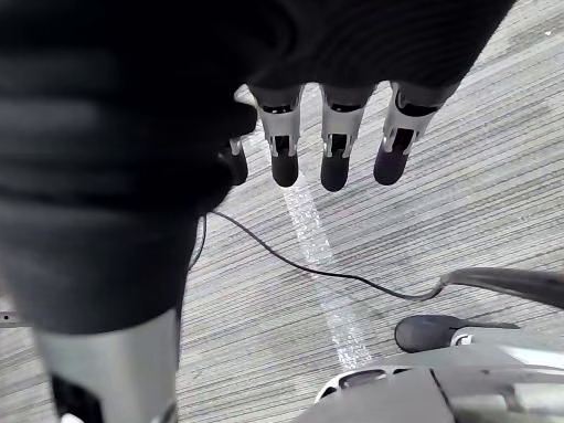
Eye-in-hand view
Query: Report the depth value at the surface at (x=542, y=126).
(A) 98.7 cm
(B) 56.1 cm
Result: B
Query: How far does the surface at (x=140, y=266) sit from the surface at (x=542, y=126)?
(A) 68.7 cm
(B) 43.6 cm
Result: A
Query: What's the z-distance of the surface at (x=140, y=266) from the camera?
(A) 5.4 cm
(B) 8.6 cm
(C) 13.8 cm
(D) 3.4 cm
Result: A
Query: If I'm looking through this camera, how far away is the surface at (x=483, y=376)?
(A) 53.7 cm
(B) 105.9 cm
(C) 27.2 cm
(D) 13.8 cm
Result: D
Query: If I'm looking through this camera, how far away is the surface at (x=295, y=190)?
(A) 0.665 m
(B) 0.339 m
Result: A
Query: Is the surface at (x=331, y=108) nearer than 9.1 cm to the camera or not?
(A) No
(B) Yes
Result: A
